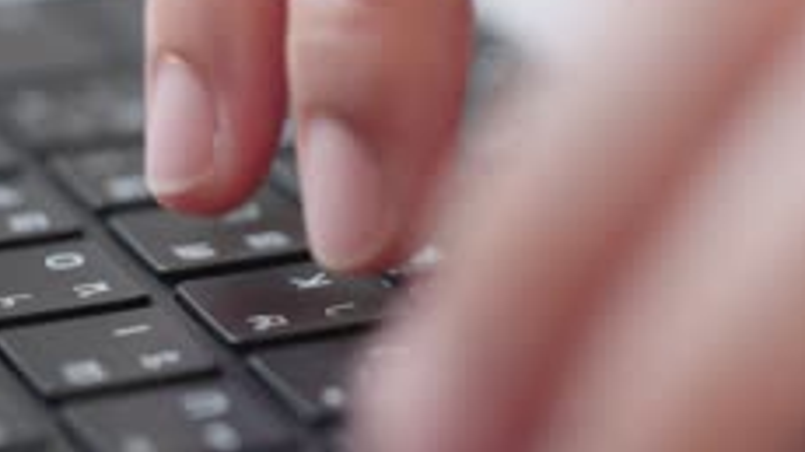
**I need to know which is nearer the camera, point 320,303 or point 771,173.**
point 771,173

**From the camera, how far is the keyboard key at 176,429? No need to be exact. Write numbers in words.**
three hundred seven millimetres

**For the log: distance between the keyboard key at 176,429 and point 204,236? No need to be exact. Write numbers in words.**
forty-four millimetres

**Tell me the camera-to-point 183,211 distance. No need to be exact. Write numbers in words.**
three hundred forty-seven millimetres

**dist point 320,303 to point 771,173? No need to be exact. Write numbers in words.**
ninety-seven millimetres

